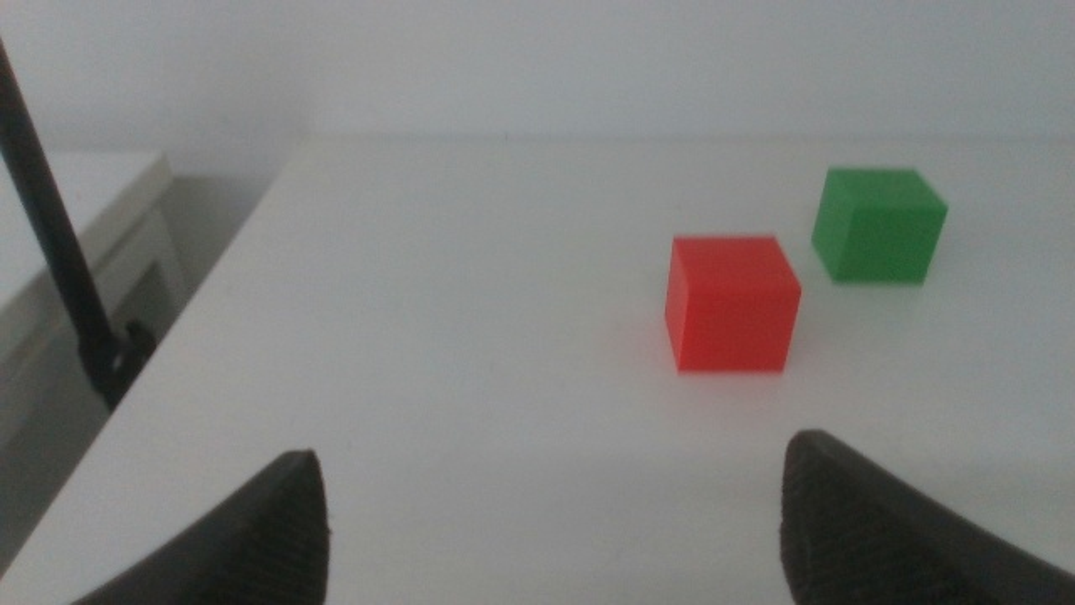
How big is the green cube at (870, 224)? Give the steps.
Physical size: about 7.1 cm
Edges: (815, 224), (941, 226)
Size in the image = sqrt((941 - 815)^2 + (226 - 224)^2) = 126 px
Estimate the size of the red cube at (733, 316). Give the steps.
Physical size: about 6.4 cm
Edges: (733, 237), (733, 370)
Size in the image = 370 - 237 = 133 px
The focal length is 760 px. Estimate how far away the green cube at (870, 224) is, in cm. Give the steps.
Depth = focal length * physical size / size in the image = 760 * 7.1 / 126 = 42.8 cm
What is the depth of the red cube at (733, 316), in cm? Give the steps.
Depth = focal length * physical size / size in the image = 760 * 6.4 / 133 = 36.6 cm
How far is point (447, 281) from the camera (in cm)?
45.2
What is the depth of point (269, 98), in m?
0.624
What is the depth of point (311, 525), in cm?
10.5
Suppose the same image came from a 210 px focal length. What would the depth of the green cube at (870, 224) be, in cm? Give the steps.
Depth = focal length * physical size / size in the image = 210 * 7.1 / 126 = 11.8 cm
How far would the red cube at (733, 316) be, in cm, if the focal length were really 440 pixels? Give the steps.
Depth = focal length * physical size / size in the image = 440 * 6.4 / 133 = 21.2 cm
